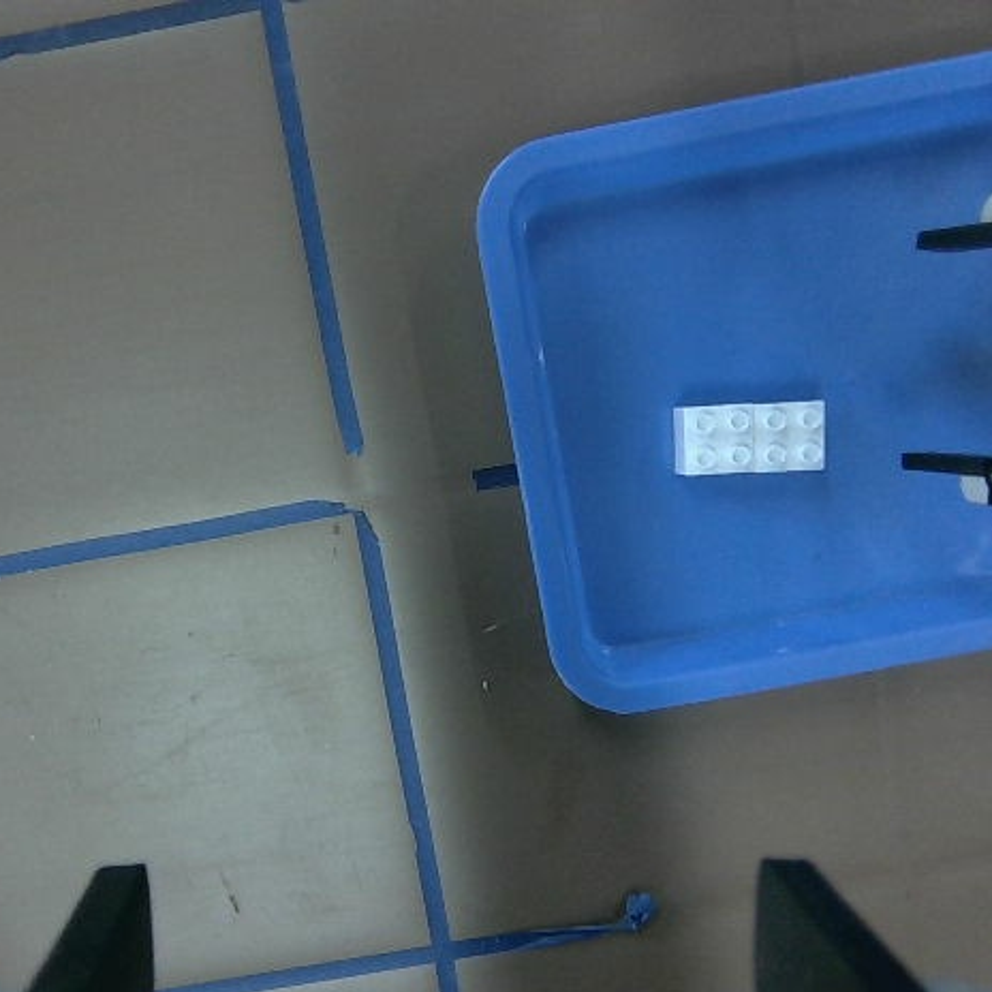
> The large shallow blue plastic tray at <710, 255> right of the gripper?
yes
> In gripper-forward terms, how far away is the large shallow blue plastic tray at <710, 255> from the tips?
roughly 0.328 meters
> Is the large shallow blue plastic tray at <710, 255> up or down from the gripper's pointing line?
up
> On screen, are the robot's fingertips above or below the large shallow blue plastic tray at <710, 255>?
below
